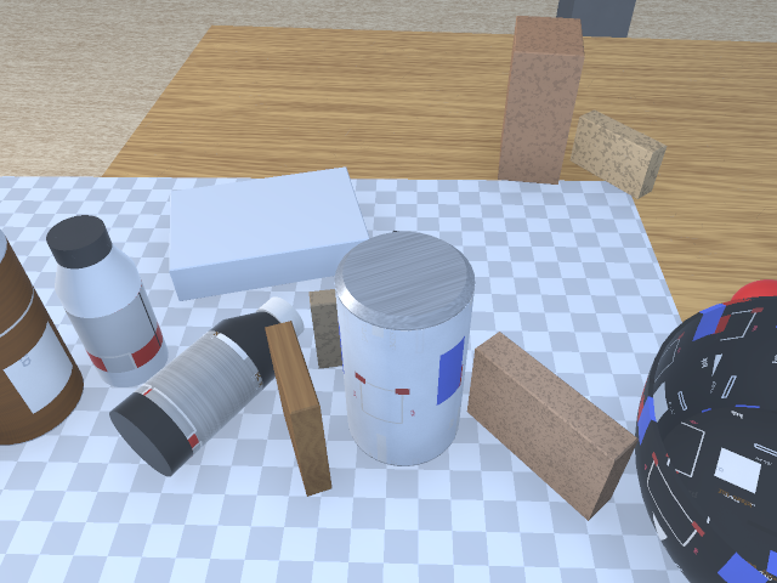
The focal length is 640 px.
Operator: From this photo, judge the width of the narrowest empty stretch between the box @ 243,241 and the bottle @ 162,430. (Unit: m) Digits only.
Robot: 0.04
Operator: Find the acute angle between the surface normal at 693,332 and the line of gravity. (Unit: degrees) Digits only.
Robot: 88
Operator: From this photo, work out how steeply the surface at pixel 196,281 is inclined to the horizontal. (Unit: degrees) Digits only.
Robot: 90
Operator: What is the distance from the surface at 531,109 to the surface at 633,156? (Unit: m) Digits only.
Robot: 0.09
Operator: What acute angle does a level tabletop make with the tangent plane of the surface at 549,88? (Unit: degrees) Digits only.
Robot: 90
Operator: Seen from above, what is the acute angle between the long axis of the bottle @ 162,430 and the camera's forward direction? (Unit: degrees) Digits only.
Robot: 36
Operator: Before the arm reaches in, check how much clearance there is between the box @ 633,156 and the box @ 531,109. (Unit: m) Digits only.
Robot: 0.01
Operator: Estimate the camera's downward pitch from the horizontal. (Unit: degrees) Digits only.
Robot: 45
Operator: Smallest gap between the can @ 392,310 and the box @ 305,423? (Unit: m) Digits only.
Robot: 0.02
